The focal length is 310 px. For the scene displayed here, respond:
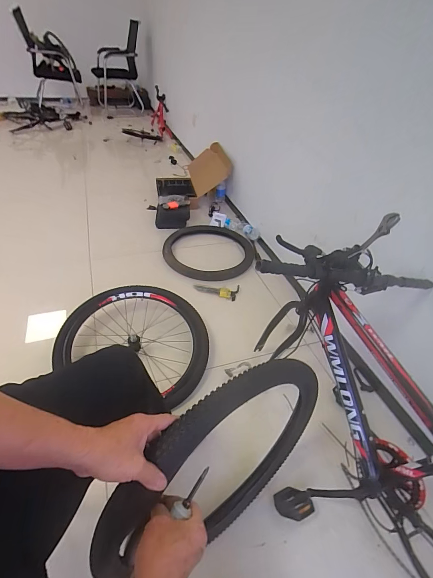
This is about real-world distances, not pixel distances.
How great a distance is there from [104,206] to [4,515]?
7.204 feet

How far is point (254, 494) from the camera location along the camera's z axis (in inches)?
30.72

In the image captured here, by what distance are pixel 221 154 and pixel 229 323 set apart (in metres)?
1.20

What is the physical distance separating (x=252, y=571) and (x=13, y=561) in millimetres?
591

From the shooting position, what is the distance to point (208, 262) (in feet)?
5.16

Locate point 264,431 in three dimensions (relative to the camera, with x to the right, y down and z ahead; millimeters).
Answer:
(154, 457, 992)

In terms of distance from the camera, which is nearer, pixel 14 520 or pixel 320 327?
pixel 14 520

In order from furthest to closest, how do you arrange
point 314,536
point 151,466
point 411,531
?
point 314,536
point 411,531
point 151,466

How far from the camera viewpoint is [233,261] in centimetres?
155.2

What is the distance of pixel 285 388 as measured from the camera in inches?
40.46

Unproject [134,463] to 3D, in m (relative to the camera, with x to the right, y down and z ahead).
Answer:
(-0.101, 0.217, 0.384)

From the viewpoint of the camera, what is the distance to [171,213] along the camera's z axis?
1.82m

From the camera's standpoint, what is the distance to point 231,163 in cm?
178.8

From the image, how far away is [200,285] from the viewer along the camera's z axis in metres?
1.46

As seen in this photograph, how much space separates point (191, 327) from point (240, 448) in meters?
0.45

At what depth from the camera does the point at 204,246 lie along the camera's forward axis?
1702 mm

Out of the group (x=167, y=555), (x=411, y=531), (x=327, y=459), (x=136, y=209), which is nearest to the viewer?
(x=167, y=555)

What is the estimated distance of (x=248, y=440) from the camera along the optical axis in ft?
3.24

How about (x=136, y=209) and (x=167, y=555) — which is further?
(x=136, y=209)

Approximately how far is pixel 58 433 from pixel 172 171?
2539 mm

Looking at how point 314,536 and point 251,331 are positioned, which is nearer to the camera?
point 314,536

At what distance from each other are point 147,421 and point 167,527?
0.13 metres

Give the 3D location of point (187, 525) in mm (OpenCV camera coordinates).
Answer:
(-37, 308, 405)
